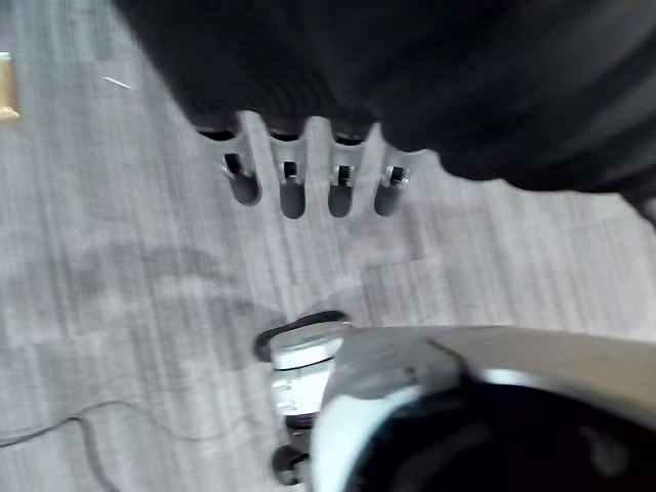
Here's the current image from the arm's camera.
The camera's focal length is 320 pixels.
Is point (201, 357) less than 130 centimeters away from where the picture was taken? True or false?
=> True
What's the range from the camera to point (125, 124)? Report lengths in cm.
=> 54.5 centimeters
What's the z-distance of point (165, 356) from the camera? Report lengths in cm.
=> 52.6 centimeters
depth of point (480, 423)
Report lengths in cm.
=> 10.4 centimeters
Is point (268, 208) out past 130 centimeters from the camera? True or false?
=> False
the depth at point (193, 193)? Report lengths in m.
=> 0.551 meters
